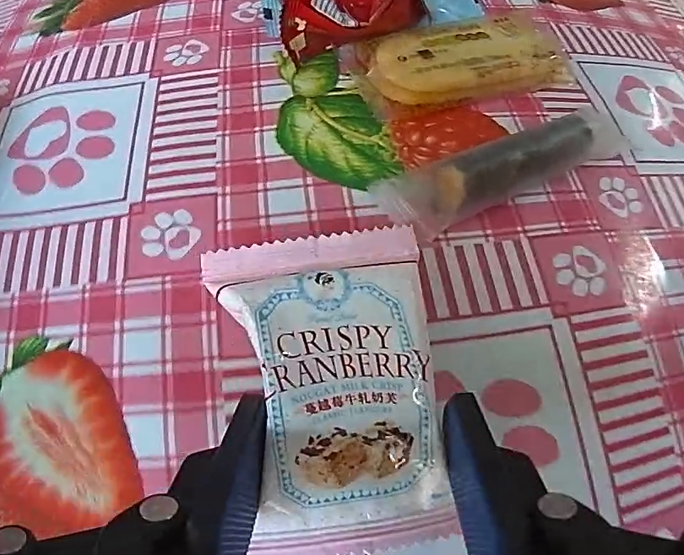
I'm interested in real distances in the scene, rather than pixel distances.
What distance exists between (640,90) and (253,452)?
22.2 cm

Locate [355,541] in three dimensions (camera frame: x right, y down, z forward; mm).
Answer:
(3, 66, 117)

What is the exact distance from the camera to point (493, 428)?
0.432ft

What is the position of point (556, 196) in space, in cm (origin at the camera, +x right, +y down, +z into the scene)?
(7.4, -2.8, 16.9)

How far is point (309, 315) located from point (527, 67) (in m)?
0.138

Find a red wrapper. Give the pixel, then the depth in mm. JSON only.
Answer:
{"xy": [346, 5], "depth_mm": 168}

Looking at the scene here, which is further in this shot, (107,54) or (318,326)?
(107,54)

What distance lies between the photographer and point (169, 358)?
0.139 m

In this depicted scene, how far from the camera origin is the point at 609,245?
160 millimetres

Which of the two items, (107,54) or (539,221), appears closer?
(539,221)

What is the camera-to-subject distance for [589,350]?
0.143 metres

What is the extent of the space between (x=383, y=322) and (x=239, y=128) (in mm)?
100

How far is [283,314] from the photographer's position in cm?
11.7

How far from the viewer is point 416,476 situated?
11.3 cm

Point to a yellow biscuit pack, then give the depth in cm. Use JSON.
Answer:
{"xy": [458, 61], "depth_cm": 18.0}

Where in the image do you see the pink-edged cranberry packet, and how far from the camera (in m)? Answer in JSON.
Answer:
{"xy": [338, 389], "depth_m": 0.113}

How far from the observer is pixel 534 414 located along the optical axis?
0.134m

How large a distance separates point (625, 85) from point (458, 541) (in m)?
0.204

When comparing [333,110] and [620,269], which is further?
[333,110]

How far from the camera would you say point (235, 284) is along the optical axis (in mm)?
119

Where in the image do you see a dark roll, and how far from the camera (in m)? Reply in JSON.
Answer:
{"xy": [493, 178], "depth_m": 0.156}
